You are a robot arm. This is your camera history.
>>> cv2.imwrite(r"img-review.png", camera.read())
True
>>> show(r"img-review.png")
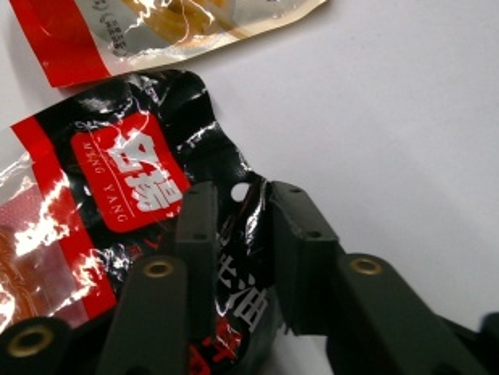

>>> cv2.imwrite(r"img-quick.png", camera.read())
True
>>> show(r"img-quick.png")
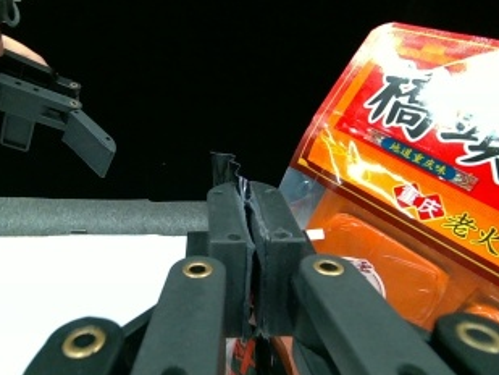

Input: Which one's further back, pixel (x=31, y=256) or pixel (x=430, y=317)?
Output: pixel (x=31, y=256)
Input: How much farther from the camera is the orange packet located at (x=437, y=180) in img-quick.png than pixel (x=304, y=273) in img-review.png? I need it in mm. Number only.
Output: 92
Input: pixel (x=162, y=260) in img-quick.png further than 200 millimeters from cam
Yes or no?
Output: Yes
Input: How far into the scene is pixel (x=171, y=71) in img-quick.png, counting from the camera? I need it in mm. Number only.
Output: 990
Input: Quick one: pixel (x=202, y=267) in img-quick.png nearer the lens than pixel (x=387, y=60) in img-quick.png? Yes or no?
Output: Yes
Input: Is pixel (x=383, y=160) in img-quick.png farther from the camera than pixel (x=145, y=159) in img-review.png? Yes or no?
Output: Yes
